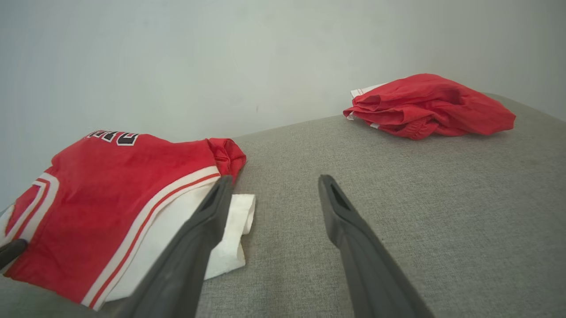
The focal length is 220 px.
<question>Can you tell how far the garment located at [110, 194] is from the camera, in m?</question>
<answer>0.191 m.</answer>
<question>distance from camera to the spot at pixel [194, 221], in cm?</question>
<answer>7.9 cm.</answer>
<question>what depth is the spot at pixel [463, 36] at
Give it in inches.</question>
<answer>17.1 in.</answer>
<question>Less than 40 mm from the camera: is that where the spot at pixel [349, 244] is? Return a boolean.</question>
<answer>False</answer>
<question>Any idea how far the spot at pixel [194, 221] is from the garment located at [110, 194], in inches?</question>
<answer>6.5 in.</answer>
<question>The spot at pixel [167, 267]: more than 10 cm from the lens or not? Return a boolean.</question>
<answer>False</answer>
